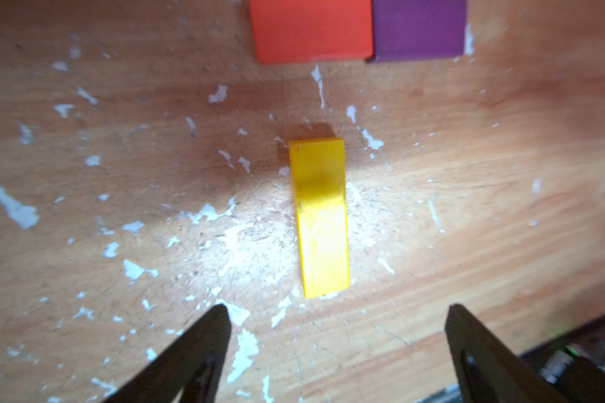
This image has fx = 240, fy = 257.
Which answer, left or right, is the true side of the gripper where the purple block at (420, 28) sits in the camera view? right
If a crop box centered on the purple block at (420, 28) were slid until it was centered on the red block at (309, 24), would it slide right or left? left
